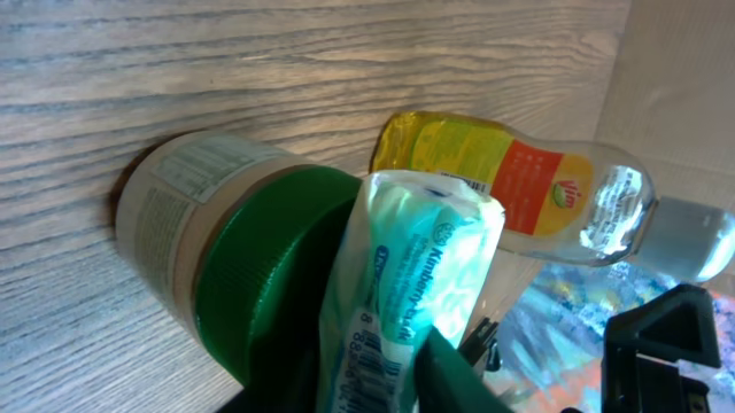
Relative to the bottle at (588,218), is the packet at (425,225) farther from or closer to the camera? closer
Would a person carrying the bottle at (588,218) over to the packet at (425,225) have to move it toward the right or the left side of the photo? left
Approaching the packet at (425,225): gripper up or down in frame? up
